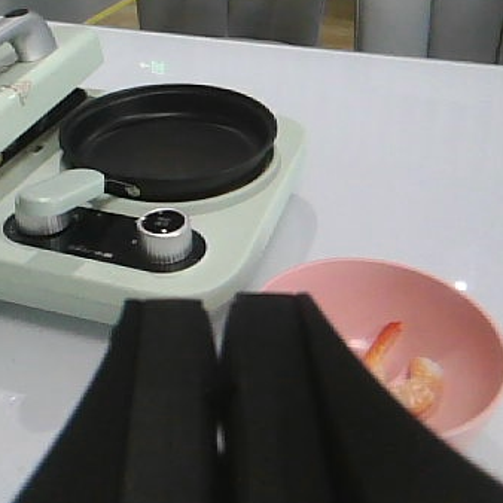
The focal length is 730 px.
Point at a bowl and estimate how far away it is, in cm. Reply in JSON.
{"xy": [362, 293], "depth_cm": 43.1}
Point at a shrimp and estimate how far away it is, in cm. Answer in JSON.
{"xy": [418, 390], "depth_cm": 39.7}
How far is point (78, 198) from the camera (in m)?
0.436
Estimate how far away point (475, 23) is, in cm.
128.3
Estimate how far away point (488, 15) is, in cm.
127.6
